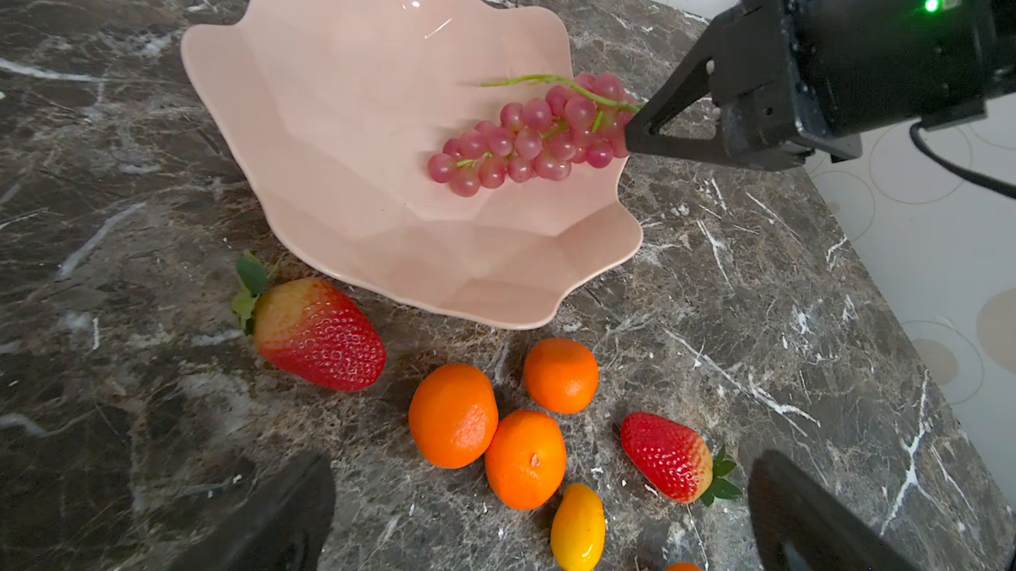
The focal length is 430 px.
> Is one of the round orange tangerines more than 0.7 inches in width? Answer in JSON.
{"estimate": true}
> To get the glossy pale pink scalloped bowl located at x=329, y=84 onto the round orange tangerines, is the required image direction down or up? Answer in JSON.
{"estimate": "down"}
